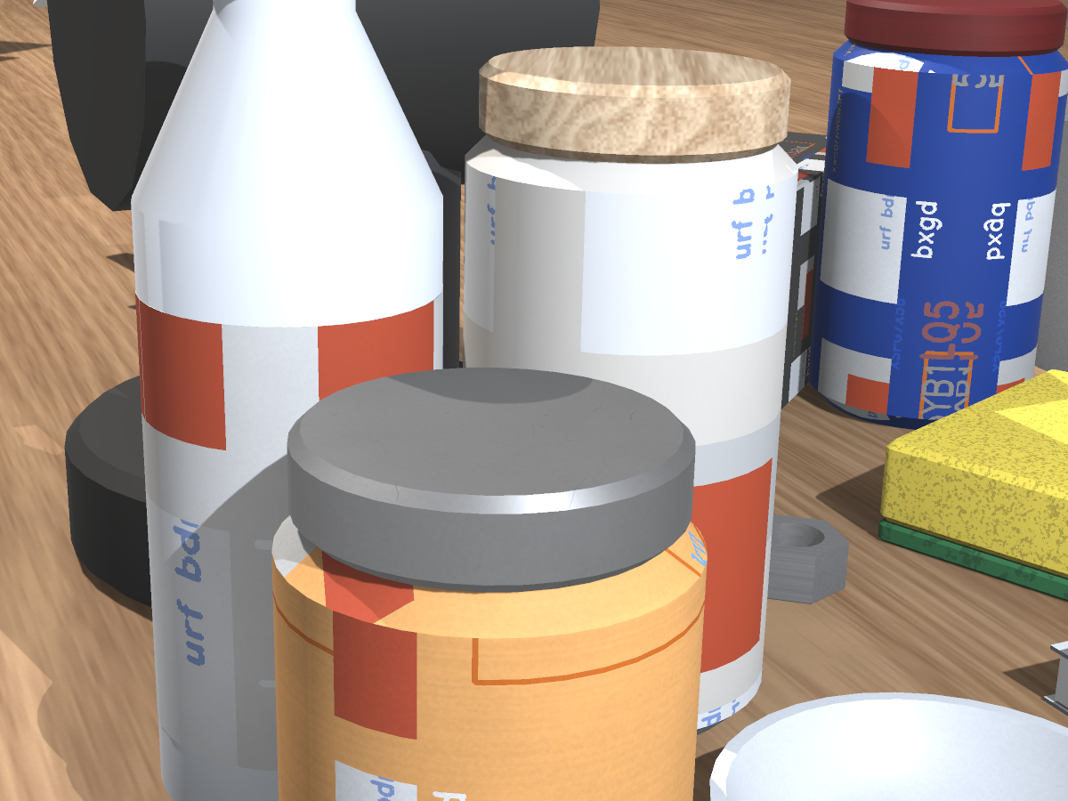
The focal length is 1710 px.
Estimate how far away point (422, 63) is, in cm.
40.4
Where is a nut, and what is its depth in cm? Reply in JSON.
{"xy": [805, 560], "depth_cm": 44.2}
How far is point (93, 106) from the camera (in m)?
0.42
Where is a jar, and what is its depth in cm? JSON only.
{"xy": [488, 593], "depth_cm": 24.7}
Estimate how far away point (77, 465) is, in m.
0.44
